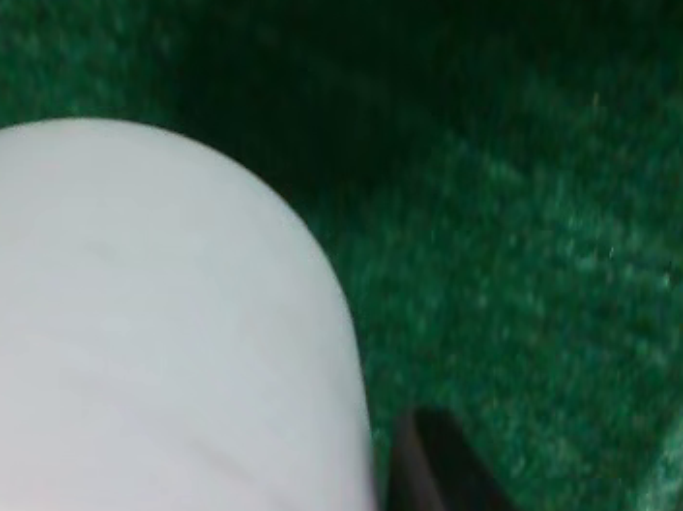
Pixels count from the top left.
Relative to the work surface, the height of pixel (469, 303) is zero centimetres.
